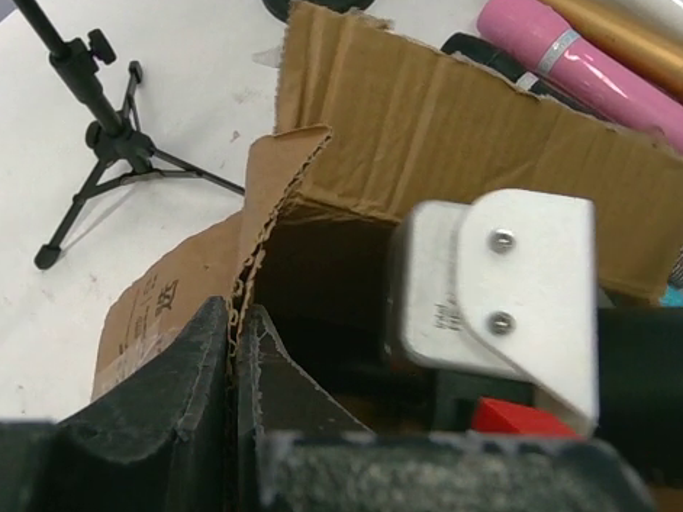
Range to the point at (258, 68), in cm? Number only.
52.7
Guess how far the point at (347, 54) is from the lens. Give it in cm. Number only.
20.7
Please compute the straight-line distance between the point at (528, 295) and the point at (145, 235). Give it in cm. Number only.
38.2
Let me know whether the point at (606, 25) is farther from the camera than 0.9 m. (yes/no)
no
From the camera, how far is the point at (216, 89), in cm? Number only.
52.3
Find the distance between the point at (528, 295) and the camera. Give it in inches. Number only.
6.0
